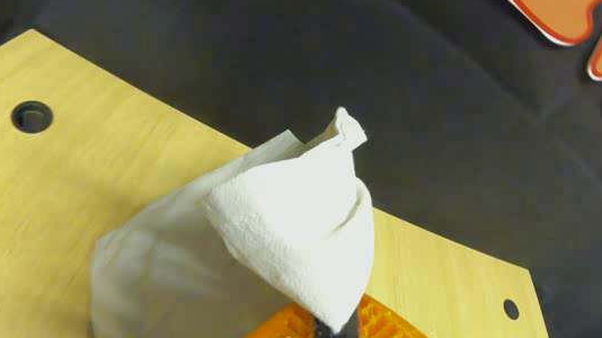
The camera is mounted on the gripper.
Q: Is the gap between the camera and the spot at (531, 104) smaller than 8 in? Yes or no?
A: no
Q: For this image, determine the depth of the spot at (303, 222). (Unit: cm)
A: 12.6 cm
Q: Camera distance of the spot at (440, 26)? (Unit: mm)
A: 321 mm
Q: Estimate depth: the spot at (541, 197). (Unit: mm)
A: 470 mm
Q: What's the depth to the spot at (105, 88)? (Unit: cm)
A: 46.0 cm
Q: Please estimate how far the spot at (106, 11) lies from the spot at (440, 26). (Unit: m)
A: 0.430 m
